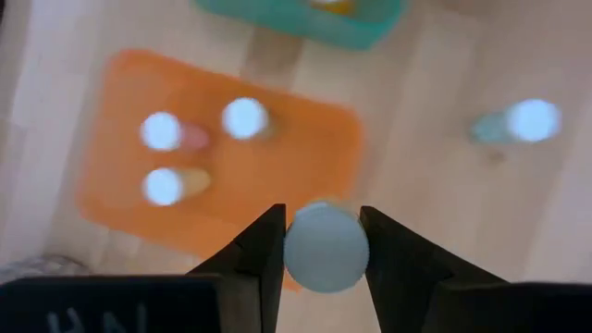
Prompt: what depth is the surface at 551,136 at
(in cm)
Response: 24.4 centimeters

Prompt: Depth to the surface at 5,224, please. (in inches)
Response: 11.7 inches

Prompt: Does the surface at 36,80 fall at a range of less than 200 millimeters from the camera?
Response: No

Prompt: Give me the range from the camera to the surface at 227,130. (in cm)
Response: 27.1 centimeters

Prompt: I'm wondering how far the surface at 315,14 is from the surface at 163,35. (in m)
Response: 0.156 meters

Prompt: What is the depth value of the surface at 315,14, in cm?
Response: 20.3 centimeters

